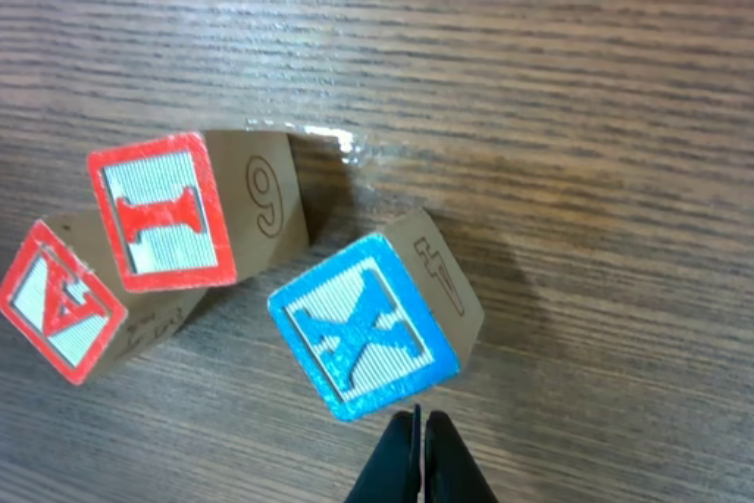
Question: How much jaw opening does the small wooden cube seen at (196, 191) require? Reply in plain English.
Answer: Something like 29 mm.

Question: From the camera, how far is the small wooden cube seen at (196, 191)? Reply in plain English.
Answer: About 91 mm from the camera.

